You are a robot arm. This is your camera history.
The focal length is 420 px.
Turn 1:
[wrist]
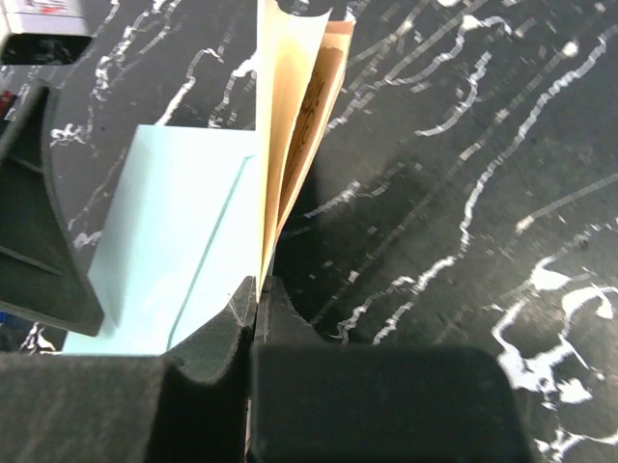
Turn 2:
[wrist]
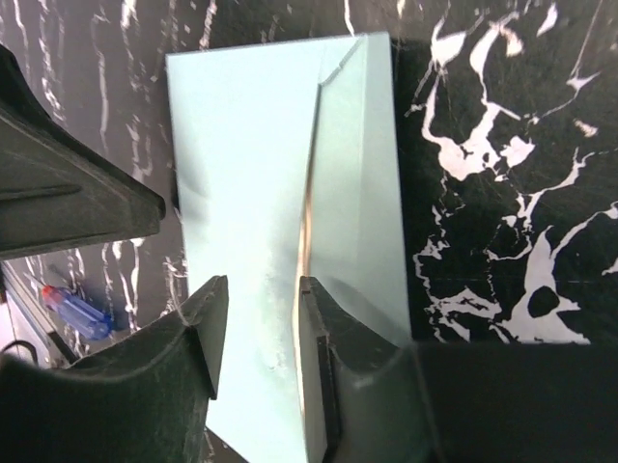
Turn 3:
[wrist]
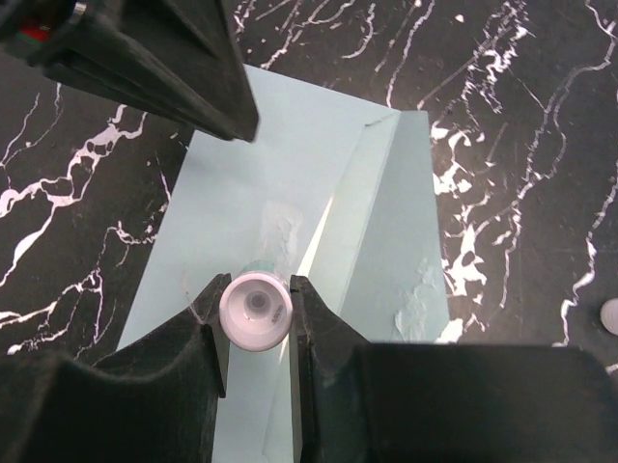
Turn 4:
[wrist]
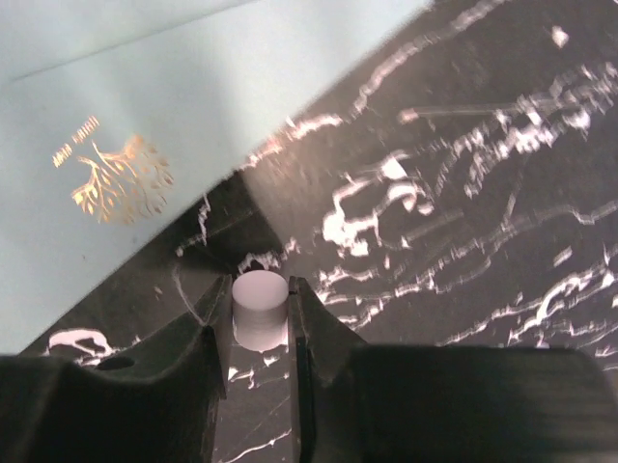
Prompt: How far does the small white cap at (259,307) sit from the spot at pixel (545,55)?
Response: 135 millimeters

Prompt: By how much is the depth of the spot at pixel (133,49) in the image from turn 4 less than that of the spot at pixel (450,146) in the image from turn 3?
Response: 133 millimeters

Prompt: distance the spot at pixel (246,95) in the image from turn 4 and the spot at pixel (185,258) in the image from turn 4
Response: 61 millimeters

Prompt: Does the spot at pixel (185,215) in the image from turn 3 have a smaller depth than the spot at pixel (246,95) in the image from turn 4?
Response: No

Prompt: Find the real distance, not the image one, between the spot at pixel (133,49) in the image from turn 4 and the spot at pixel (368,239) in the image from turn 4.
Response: 106 millimeters

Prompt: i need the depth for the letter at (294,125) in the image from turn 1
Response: 110 millimeters

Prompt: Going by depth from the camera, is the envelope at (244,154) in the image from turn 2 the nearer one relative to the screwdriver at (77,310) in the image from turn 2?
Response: Yes

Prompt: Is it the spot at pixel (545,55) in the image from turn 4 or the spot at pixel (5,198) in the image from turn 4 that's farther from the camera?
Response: The spot at pixel (545,55) in the image from turn 4

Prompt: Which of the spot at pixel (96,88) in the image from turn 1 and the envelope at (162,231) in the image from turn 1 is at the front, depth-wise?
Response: The envelope at (162,231) in the image from turn 1

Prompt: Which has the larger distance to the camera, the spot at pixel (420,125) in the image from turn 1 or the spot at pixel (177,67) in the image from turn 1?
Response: The spot at pixel (177,67) in the image from turn 1

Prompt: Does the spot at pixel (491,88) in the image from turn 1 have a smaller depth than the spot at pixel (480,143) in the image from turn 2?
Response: No

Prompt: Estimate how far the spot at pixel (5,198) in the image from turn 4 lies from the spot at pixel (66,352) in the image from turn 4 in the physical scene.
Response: 64 millimeters

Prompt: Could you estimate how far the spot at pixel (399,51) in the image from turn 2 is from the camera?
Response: 126 millimeters

